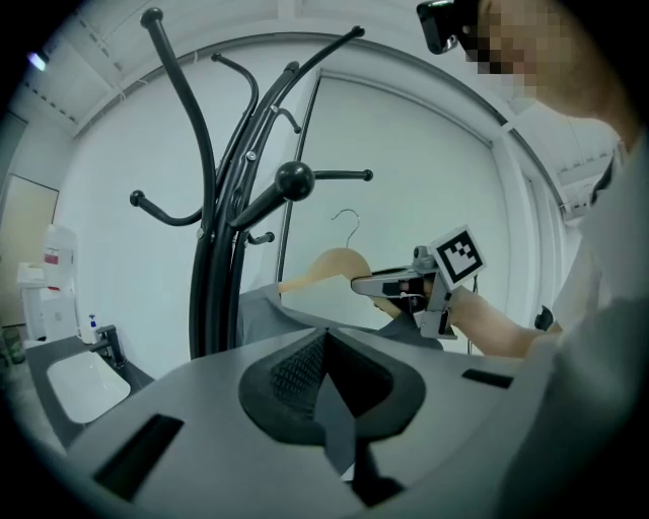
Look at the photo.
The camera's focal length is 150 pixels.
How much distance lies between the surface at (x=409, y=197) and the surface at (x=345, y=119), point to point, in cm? 53.0 cm.
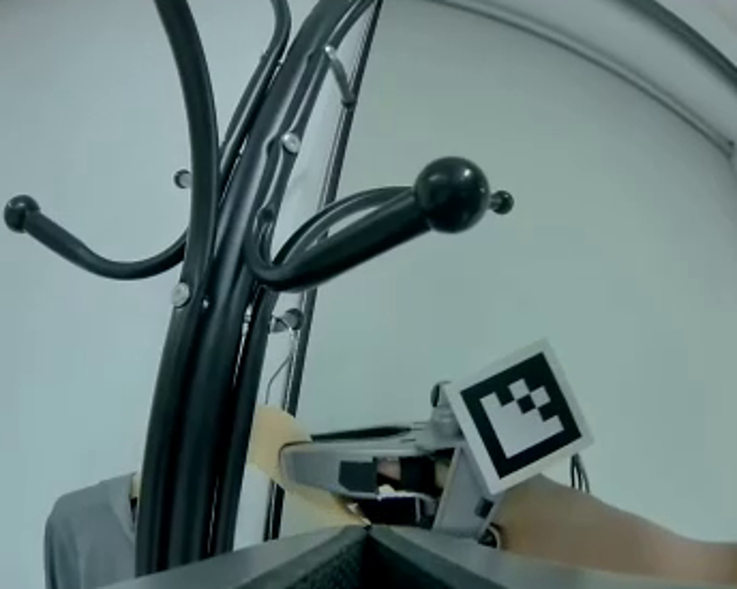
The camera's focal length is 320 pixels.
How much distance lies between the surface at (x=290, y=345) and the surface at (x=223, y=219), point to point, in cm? 44.0 cm.
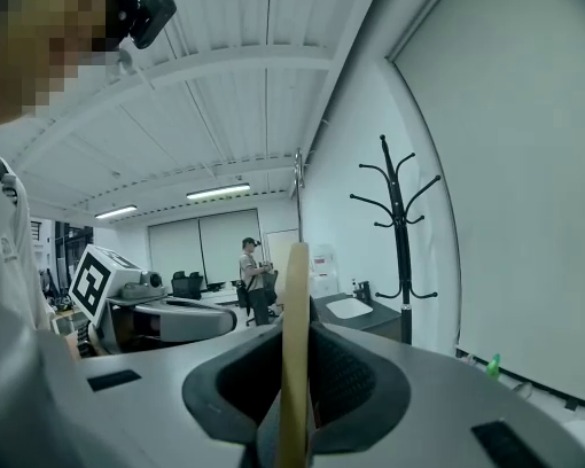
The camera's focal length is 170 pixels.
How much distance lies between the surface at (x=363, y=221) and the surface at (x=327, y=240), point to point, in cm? 105.0 cm.
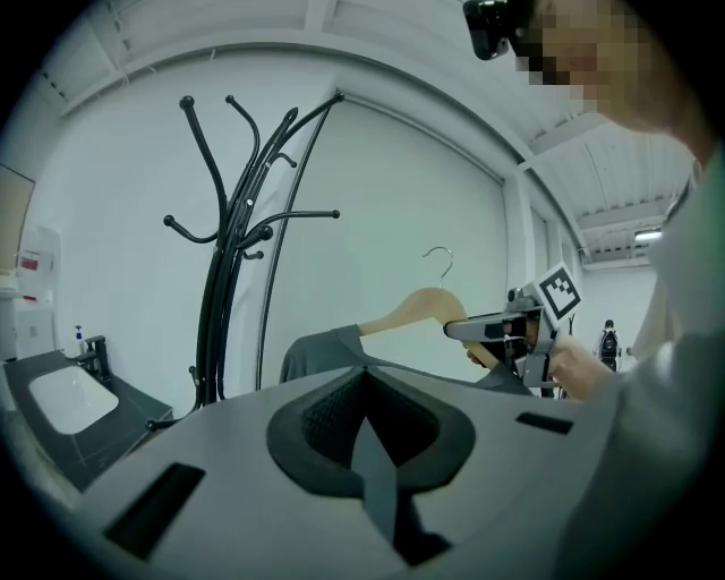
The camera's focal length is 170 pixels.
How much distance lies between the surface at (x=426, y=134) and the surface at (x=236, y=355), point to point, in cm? 166.7 cm.
